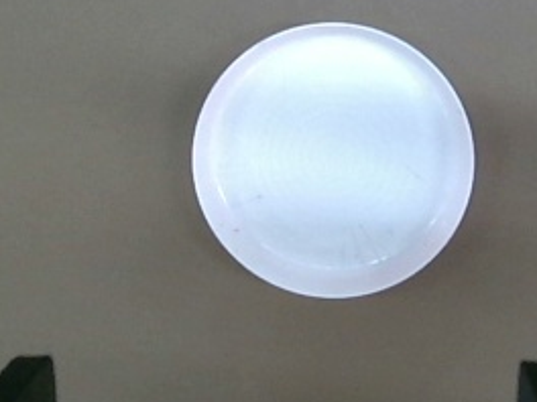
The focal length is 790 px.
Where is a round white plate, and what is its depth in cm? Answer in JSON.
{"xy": [334, 137], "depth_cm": 52.6}
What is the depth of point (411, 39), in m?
0.52
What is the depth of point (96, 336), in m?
0.56
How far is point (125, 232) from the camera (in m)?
0.55
